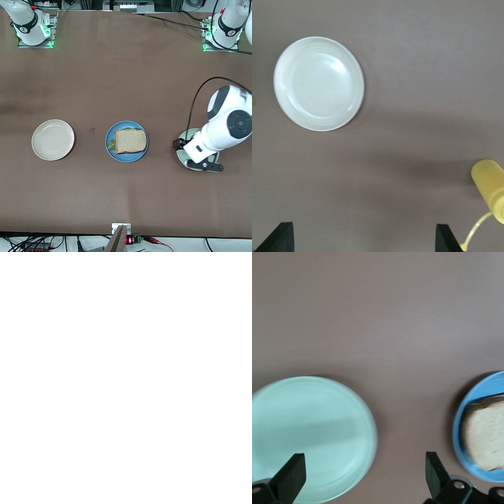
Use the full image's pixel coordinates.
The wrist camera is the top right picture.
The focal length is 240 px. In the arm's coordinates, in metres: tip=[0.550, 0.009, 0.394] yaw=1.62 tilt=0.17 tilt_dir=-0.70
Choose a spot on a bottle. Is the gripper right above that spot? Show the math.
Bottle: pixel (500, 193)
Going straight down, the gripper lands at: (397, 125)
Offset right in the picture ≈ 0.181 m
Offset up in the picture ≈ -0.087 m
Picture right, in the arm's axes = (cos(yaw), sin(yaw)) = (cos(1.62), sin(1.62)) = (-0.049, 0.999)
Picture up, in the arm's axes = (-sin(yaw), cos(yaw)) = (-0.999, -0.049)
Move = offset right * picture right + offset up * picture up = 0.181 * (-0.049, 0.999) + (-0.087) * (-0.999, -0.049) = (0.078, 0.185) m
New position = tip + move = (0.550, 0.009) + (0.078, 0.185) = (0.628, 0.194) m
Length of the move = sqrt(0.078^2 + 0.185^2) = 0.201 m
Lined up (within 0.02 m)? 0.201 >= 0.02, so no
